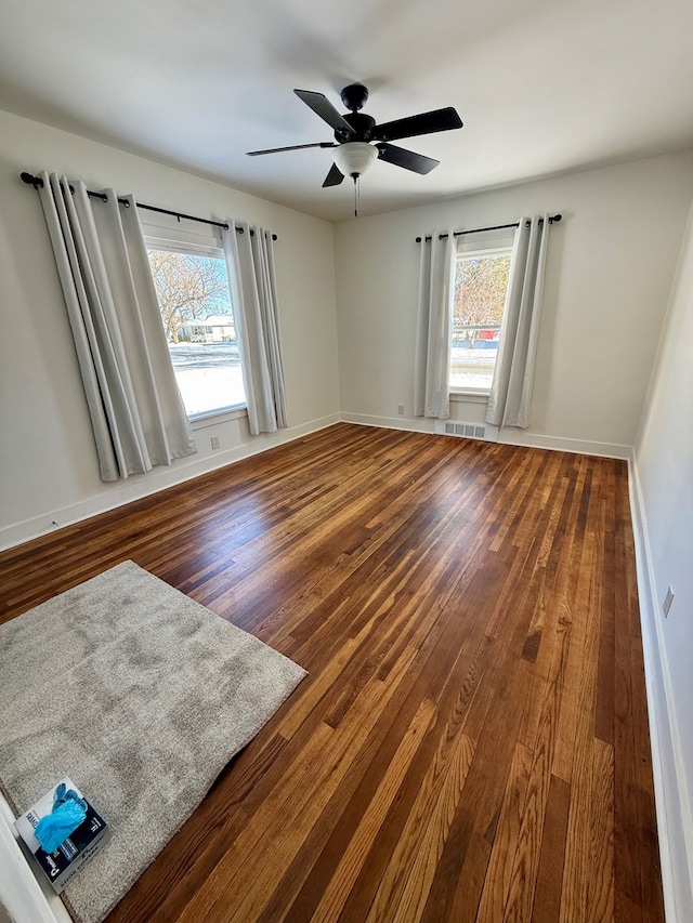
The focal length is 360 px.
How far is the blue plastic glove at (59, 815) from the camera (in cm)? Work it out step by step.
Edges: (76, 790), (44, 852)
Actual size ≈ 19.5 cm
Size in pixels = sqrt((76 - 44)^2 + (852 - 790)^2) = 70 px
Distance = focal length * actual size / size in pixels = 360 * 19.5 / 70 = 100.3 cm
